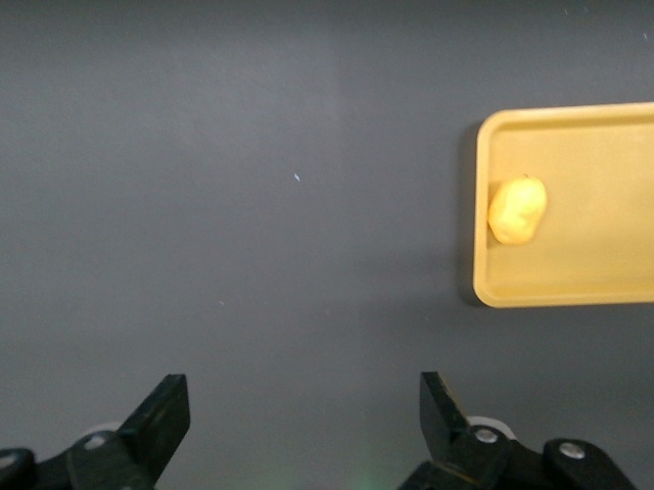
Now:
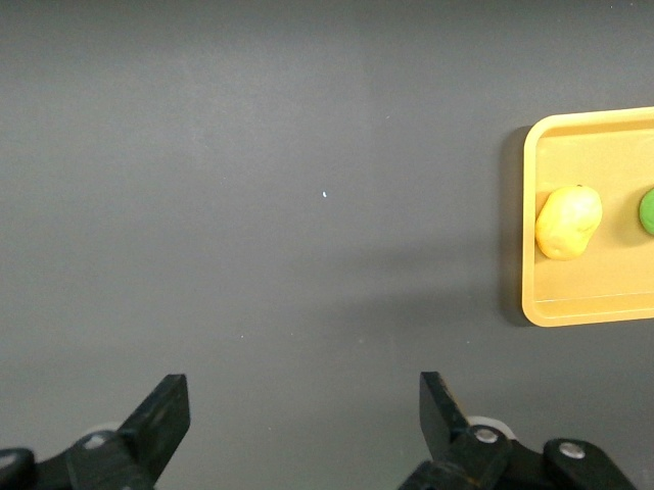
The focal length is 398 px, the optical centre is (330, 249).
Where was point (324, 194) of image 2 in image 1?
[297, 177]
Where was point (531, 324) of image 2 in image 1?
[483, 304]
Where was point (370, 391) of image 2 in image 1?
[335, 358]
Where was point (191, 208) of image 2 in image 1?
[179, 185]
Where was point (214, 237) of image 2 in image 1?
[198, 212]
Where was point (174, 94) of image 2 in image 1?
[166, 83]
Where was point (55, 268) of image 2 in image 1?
[61, 234]
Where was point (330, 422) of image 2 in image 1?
[299, 383]
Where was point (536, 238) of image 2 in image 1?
[489, 224]
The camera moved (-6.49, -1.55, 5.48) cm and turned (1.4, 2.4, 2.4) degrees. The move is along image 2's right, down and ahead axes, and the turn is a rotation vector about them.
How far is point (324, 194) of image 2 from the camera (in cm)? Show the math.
Match in image 1: (297, 177)
Lens distortion: small
Without the rotation = (297, 177) rotated by (-1.4, -2.4, -2.4) degrees = (278, 188)
Disparity in x = 278 - 324 = -46 px
Pixels from centre = 278 - 330 = -52 px
Depth = (focal length × move right - pixels from centre × move ahead) / disparity = (398 × (-6.49) - (-52) × 5.48) / (-46) = (-2583.02 - (-284.96)) / (-46) = -2298.06 / (-46) = 50.0 cm
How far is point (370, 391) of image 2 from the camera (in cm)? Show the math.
Match in image 1: (335, 358)
Lens distortion: small
Without the rotation = (335, 358) rotated by (-1.4, -2.4, -2.4) degrees = (323, 369)
Disparity in x = 323 - 370 = -47 px
Pixels from centre = 323 - 330 = -7 px
Depth = (focal length × move right - pixels from centre × move ahead) / disparity = (398 × (-6.49) - (-7) × 5.48) / (-47) = (-2583.02 - (-38.36)) / (-47) = -2544.66 / (-47) = 54.1 cm
